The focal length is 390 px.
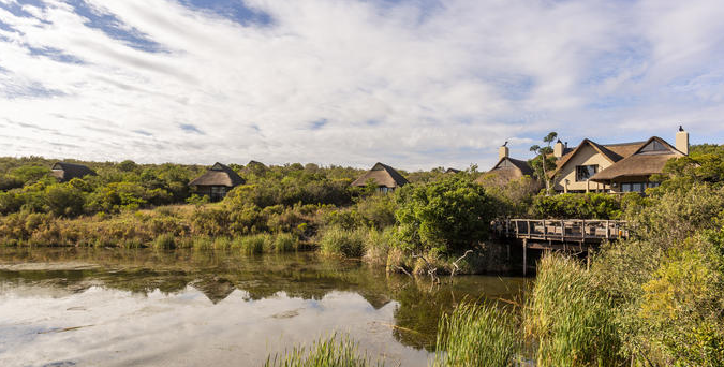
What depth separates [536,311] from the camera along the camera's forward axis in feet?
35.4

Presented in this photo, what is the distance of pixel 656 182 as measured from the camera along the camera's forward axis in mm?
29276

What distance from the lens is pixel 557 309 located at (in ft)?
31.3

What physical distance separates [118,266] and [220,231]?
9473 mm

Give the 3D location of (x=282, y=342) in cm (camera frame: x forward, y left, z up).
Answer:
(1036, 214, -426)

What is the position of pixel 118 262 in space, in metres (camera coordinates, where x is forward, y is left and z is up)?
(21.54, 13.87, -4.49)

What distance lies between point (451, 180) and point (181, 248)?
63.3 ft

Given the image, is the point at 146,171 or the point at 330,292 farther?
the point at 146,171

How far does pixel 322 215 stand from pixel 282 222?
3.27 meters

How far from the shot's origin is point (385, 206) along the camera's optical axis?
91.2ft

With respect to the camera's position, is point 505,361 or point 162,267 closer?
point 505,361

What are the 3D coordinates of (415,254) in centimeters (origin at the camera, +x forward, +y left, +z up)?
(1975, -266, -359)

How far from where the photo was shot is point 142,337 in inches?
414

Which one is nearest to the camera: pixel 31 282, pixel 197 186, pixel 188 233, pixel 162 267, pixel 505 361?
pixel 505 361

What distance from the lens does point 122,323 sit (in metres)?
11.5

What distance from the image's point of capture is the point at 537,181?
114 ft

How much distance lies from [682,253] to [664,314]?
3.01 metres

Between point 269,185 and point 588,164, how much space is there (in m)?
29.2

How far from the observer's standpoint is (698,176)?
21.6 meters

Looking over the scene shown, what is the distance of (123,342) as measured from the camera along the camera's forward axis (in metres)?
10.0

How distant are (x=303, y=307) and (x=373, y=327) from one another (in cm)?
339

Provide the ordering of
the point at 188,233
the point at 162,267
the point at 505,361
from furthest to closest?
the point at 188,233, the point at 162,267, the point at 505,361

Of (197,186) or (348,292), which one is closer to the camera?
(348,292)
